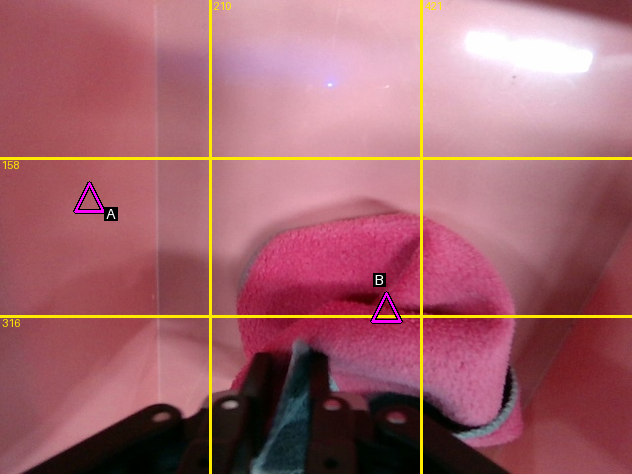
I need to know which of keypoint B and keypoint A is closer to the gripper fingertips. keypoint B
